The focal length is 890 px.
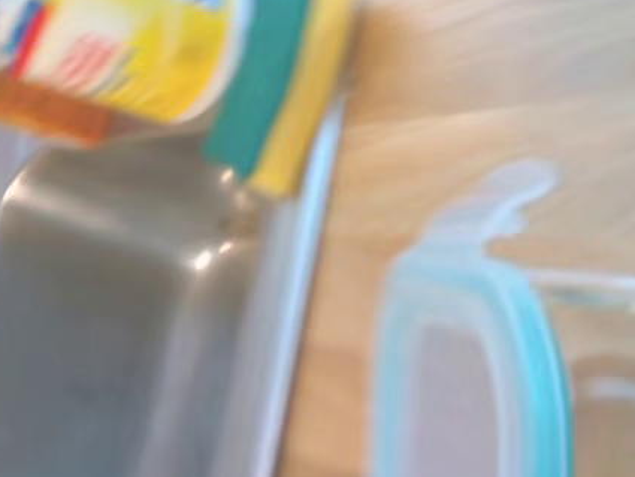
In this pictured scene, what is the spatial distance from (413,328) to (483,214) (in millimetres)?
56

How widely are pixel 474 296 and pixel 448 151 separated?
2.60 inches

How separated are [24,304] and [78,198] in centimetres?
10.0

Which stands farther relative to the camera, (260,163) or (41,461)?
(41,461)

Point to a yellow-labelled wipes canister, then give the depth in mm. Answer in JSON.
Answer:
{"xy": [84, 0], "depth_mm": 458}

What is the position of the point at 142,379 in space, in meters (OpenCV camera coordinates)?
(-0.150, 0.120, 0.781)

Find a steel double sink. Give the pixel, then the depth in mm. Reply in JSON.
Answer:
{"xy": [69, 359], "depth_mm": 760}

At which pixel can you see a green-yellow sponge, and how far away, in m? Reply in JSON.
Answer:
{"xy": [286, 75], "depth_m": 0.426}

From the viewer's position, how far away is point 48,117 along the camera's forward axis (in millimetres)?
612

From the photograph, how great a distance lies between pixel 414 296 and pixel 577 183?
0.280 feet

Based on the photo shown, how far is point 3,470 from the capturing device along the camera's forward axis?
738 millimetres

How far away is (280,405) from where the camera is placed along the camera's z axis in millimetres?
412

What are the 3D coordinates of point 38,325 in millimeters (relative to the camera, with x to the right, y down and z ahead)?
(-227, 70, 743)

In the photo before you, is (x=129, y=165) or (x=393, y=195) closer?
(x=393, y=195)

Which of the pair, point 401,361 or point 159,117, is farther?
point 159,117

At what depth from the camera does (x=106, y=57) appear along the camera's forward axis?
47.9 cm

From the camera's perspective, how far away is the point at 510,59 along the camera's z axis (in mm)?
363

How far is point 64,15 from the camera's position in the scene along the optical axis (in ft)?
1.498

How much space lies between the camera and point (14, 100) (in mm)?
599

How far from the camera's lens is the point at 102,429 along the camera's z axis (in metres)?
0.774
